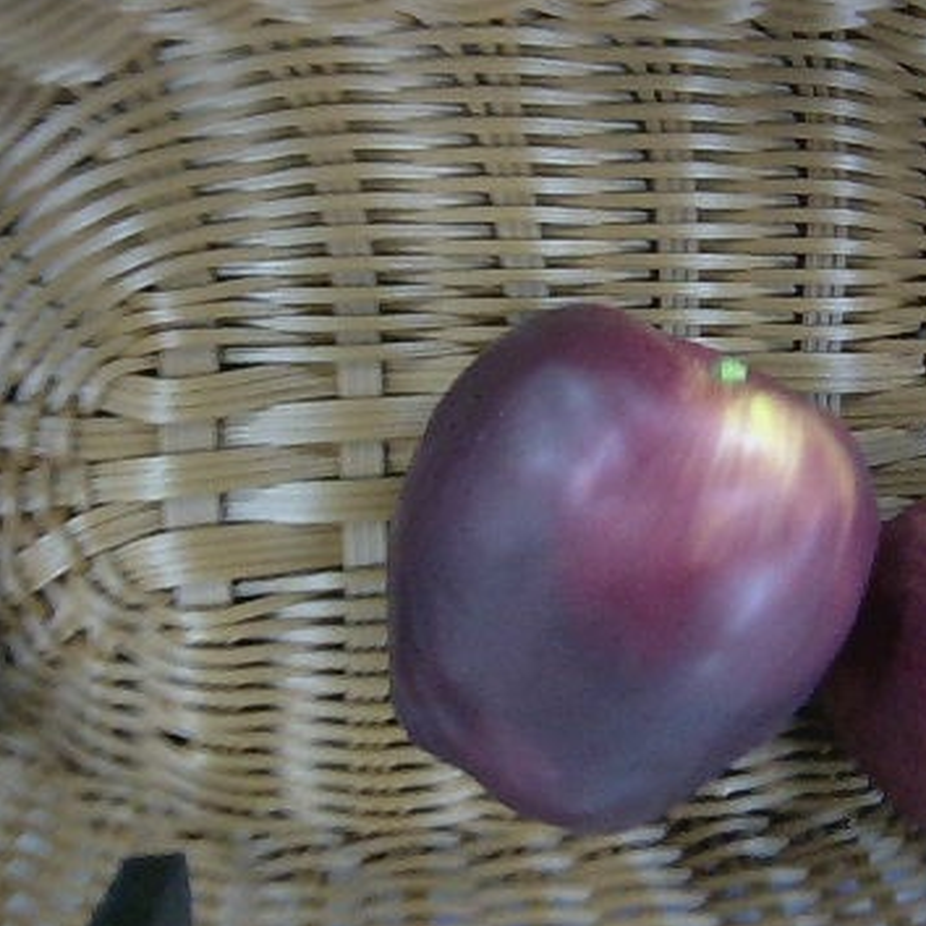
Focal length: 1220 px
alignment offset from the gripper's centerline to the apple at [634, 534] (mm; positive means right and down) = 13, -41
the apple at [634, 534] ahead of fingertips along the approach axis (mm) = 21
